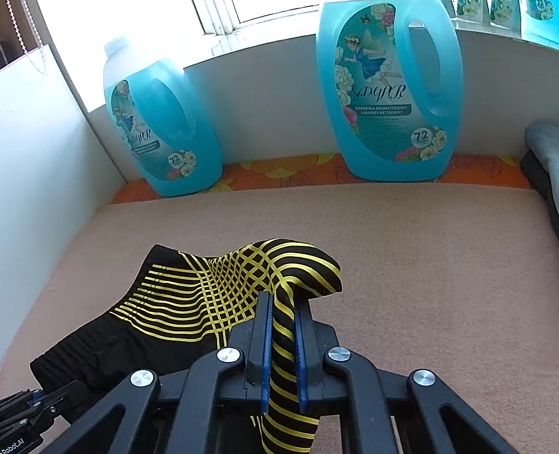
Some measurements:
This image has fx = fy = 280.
Q: Quick one: the spot at pixel 172,13 nearer the lens than the spot at pixel 476,361?
A: no
Q: Measure how much further back the spot at pixel 102,164 is relative to the spot at pixel 365,35.
A: Roughly 12.2 inches.
Q: From where the camera is, is the spot at pixel 383,270 the more distant one compared to the spot at pixel 92,48?
A: no
Q: Let me know the depth of the spot at pixel 281,164.
A: About 16.3 inches from the camera.
Q: How far apart, point to point, are the spot at pixel 383,270 and the spot at pixel 102,164?
A: It comes to 23.1 inches.
